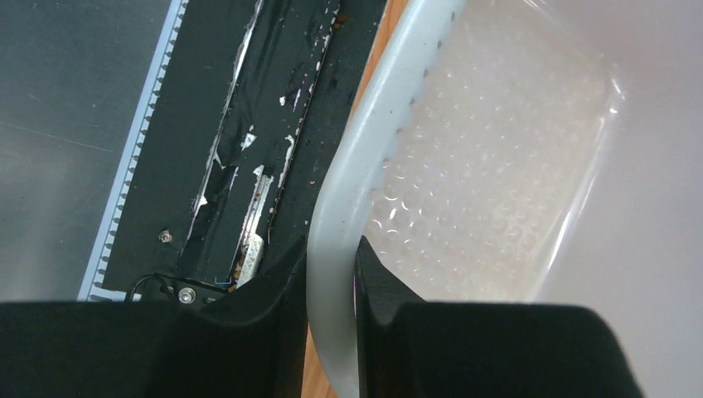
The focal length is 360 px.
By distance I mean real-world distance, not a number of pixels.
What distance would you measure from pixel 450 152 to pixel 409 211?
2.42 inches

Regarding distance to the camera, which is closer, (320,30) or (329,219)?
(329,219)

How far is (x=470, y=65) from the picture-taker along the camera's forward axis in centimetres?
29.9

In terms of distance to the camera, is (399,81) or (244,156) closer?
(399,81)

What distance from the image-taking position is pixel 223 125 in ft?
0.971

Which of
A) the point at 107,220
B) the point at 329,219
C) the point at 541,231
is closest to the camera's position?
the point at 329,219

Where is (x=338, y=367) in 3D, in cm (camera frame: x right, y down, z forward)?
(-0.4, 6.2, 12.9)

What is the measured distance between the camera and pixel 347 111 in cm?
31.6

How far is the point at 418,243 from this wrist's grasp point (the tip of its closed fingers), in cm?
16.6

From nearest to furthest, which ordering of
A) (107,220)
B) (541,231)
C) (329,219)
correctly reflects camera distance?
(329,219), (107,220), (541,231)

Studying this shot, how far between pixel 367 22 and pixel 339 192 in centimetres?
24.2

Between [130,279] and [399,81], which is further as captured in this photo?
[130,279]

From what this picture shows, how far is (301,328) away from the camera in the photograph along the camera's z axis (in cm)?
12.2

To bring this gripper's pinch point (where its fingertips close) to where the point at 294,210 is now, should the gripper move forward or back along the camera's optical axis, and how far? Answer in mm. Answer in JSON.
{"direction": "forward", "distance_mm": 162}

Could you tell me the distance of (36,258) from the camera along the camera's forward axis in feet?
0.925

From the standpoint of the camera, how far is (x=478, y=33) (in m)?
0.298

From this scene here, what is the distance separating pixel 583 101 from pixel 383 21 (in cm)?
20.2

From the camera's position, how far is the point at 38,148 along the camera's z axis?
27.8 centimetres

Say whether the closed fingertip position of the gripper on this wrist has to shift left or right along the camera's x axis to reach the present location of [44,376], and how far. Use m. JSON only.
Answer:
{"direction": "left", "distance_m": 0.020}

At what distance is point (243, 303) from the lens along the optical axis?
7.8 centimetres

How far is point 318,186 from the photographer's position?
0.316 metres

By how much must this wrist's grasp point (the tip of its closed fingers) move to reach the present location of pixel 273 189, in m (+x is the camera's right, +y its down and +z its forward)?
(-0.058, -0.026, 0.156)

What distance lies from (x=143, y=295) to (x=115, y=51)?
0.198 meters

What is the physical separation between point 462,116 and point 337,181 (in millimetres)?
217

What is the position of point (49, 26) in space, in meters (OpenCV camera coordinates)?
(-0.232, -0.133, 0.275)

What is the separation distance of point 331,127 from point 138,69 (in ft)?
0.532

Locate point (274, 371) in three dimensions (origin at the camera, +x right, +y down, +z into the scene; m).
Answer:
(-0.017, 0.040, 0.081)
